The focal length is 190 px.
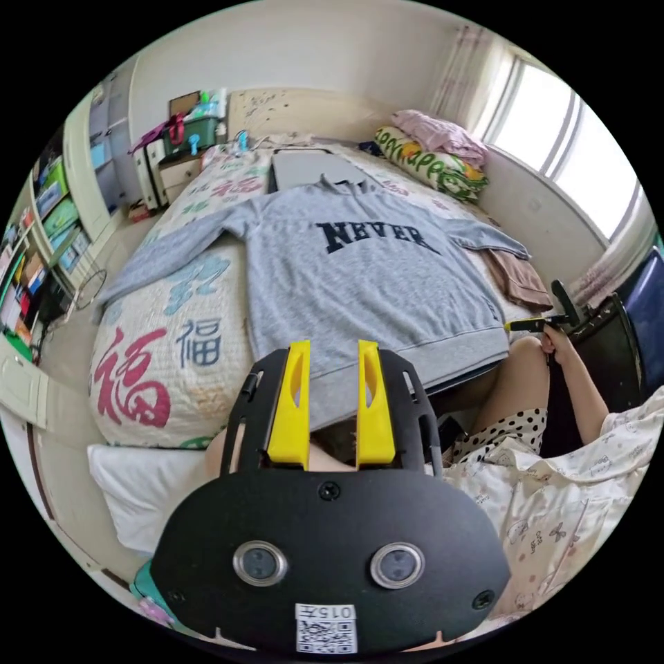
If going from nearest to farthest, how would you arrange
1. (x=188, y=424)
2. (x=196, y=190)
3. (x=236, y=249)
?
(x=188, y=424)
(x=236, y=249)
(x=196, y=190)

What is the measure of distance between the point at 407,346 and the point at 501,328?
369 millimetres

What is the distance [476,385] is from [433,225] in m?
0.67

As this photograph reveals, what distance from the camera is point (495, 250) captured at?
0.66 meters

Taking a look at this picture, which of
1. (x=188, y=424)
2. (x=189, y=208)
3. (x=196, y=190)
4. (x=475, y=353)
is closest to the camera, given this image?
(x=188, y=424)

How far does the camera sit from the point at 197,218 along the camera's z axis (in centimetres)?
52.1

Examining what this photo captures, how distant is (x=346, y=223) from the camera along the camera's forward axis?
53.7 centimetres

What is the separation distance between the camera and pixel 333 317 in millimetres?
372

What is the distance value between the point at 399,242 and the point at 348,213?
20.1 centimetres

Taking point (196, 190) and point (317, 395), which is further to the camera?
point (196, 190)

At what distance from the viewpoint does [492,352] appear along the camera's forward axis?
1.301 ft

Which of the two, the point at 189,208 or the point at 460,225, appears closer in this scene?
the point at 189,208

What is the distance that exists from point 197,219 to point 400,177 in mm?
1443

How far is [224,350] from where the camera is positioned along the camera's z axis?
0.32m

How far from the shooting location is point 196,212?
54.6 centimetres

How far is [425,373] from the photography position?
0.34 meters

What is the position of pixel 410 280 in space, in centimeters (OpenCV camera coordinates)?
(19.8, -15.0, 46.4)

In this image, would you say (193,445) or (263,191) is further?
(263,191)

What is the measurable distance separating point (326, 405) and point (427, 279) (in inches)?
16.47

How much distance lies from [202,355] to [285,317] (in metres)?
0.17

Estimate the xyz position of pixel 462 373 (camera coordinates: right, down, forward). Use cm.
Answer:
(27.4, 7.4, 35.6)

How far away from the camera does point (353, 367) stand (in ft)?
1.06

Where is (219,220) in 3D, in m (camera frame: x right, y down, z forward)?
(-0.385, -0.399, 0.515)
